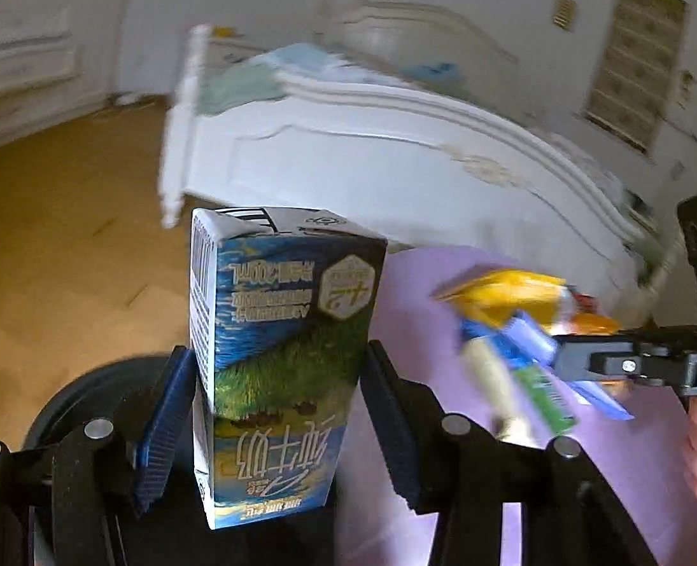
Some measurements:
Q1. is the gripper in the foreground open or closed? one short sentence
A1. It's partly open, with its jaws closed around an item.

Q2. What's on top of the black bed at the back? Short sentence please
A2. The bed is white, not black, and it has some bluish and greenish fabric on it.

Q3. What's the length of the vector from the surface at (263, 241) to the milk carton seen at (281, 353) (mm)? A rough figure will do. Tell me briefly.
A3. Just about 30mm.

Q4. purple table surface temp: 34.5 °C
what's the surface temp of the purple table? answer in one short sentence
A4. The purple table's surface temp is 34.5 °C.

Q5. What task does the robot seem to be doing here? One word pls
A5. Sorting

